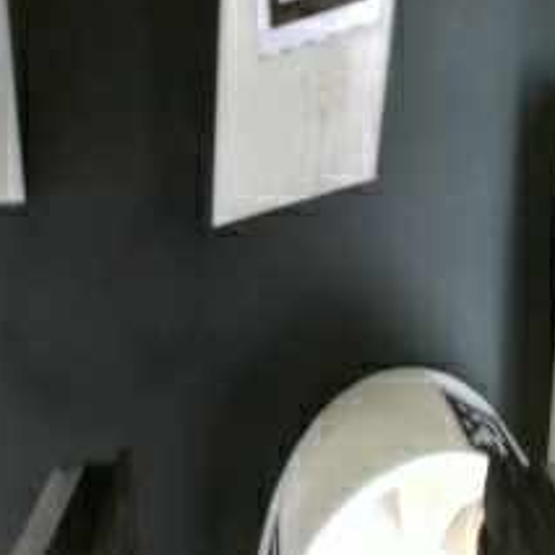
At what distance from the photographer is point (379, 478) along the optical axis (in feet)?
0.344

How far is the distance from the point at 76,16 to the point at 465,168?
0.373ft

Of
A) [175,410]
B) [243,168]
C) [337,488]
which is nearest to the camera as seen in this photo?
[243,168]

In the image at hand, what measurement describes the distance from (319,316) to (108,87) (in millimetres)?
72

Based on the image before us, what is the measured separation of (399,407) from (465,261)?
0.112 ft

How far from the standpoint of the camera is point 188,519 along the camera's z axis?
0.453ft

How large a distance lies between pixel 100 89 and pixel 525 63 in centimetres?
12.2

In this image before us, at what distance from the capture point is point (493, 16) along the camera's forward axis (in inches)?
4.63

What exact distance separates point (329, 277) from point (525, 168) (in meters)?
0.062

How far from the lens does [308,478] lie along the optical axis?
121mm

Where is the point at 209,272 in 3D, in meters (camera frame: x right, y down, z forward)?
(-0.021, -0.001, 0.126)

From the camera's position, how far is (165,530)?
13.8 cm

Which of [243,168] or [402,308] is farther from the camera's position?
[402,308]

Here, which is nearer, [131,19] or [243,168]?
[243,168]

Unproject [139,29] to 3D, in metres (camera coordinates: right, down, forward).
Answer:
(-0.038, -0.038, 0.114)

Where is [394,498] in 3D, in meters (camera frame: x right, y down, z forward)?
(0.037, 0.040, 0.132)

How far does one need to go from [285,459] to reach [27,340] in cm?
8.2

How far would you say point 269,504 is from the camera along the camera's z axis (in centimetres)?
13.9

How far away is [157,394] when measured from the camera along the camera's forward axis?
0.429 feet

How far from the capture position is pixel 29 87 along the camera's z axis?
115 millimetres

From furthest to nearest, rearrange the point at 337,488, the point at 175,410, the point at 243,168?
1. the point at 175,410
2. the point at 337,488
3. the point at 243,168

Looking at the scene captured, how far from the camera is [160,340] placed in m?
0.128

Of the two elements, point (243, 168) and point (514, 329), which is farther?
point (514, 329)
